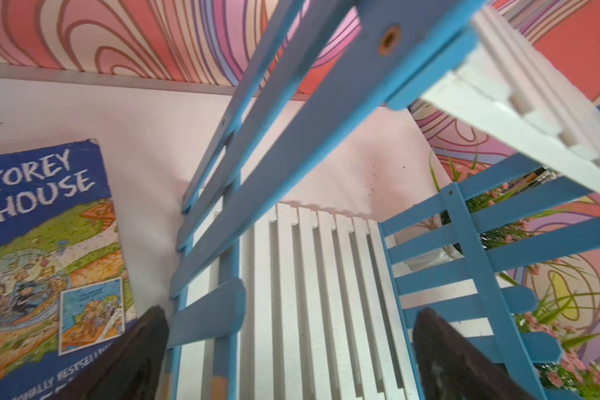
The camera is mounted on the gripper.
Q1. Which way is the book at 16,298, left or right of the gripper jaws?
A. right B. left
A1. B.

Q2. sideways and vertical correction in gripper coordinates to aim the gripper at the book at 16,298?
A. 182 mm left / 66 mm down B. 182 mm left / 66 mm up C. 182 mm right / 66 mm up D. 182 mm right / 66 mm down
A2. A.

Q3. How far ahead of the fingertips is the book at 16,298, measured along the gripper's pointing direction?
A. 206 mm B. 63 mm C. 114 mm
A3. B.

